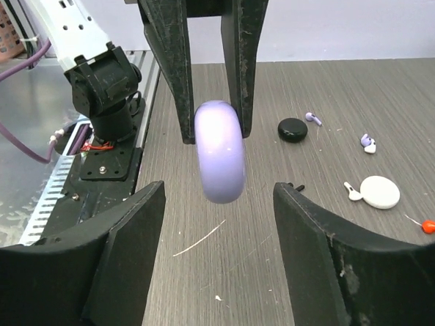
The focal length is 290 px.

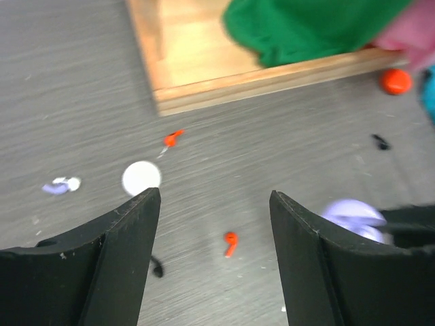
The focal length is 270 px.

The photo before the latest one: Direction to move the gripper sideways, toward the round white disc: right.
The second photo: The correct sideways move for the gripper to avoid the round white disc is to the right.
